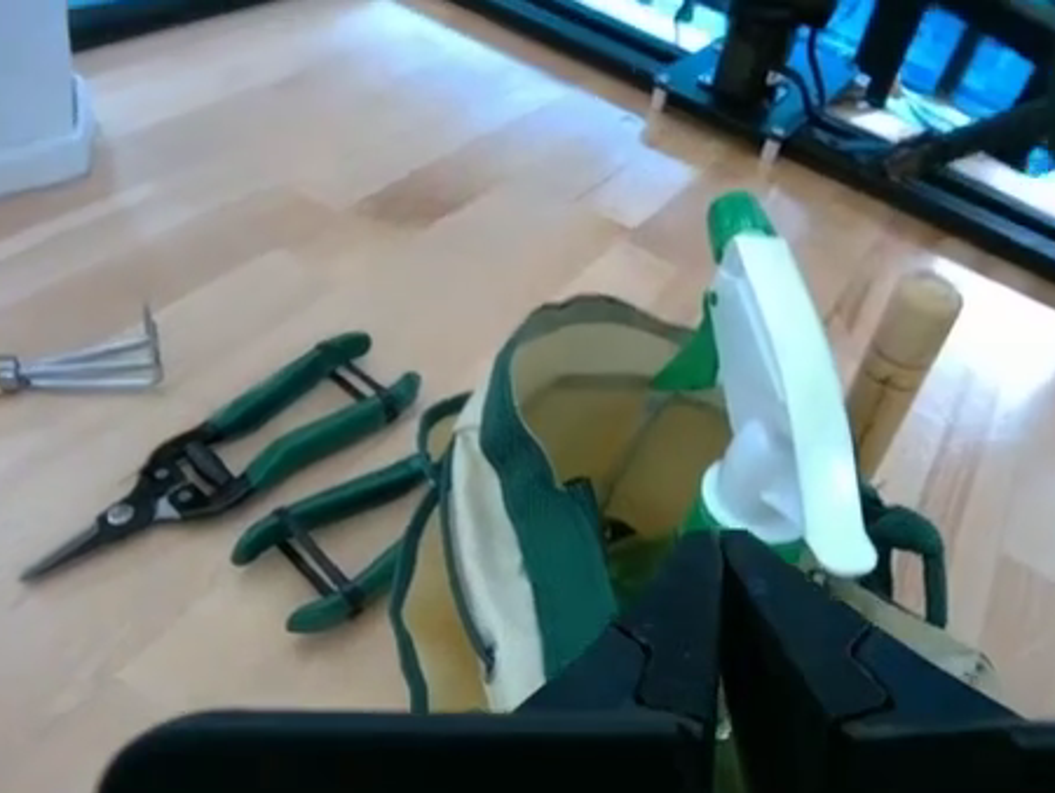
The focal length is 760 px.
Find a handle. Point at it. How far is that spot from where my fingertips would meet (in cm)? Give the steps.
Where the fingertips would meet: pixel (712, 562), depth ≈ 11.0 cm
Handle: pixel (284, 388), depth ≈ 34.9 cm
Forward = object depth - fingertip depth = 34.9 - 11.0 = 23.9 cm
Right of the fingertips ≈ -17.5 cm
Down from the fingertips ≈ -3.8 cm
Total distance = √(forward² + right² + down²) = √(23.9² + (-17.5)² + (-3.8)²) = 29.9 cm
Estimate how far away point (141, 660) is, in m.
0.267
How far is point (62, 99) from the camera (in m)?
0.404
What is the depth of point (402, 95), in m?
0.568
